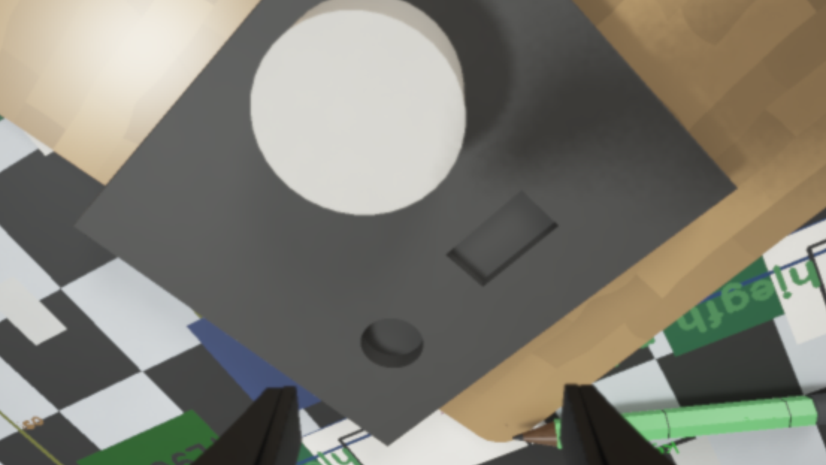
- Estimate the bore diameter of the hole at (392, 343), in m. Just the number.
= 0.02
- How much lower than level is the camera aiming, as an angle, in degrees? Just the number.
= 60
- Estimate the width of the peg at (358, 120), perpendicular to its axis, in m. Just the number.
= 0.05
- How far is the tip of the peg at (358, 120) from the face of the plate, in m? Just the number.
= 0.02
